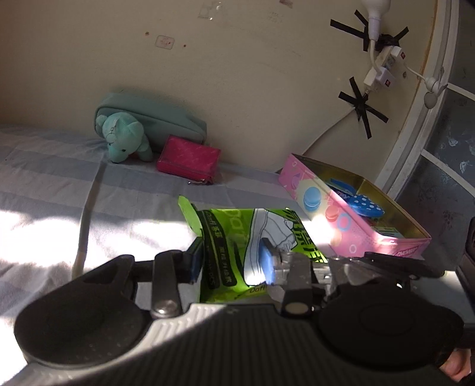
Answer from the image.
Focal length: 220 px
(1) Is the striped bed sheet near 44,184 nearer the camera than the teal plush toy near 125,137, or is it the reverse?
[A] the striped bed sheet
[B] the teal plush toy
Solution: A
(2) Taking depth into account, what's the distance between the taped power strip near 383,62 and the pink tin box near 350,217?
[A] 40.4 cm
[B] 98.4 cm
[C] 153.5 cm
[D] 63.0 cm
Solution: A
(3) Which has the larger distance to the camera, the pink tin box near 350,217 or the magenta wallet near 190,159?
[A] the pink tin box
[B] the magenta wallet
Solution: B
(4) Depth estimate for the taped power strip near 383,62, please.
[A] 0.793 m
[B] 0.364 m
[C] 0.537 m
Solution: B
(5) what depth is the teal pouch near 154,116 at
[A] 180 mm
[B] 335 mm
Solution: B
